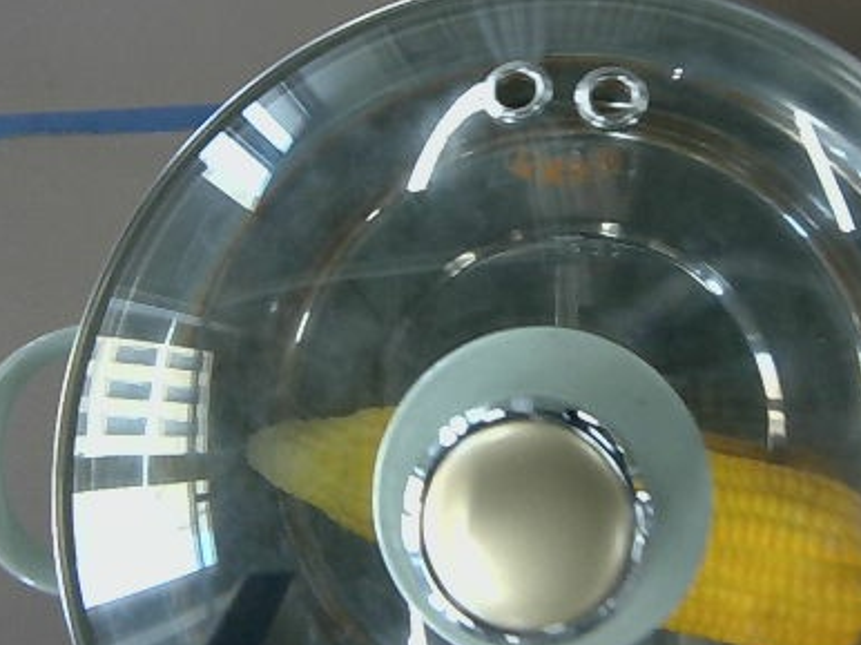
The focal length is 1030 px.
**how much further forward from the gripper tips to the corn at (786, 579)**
About 8.3 cm.

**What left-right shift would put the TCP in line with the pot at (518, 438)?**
1.4 cm left.

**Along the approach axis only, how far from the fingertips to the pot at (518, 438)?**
About 1.4 cm.

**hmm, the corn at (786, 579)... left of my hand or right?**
Right.

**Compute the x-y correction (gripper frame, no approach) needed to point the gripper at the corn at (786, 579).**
4.8 cm right, 3.8 cm down.

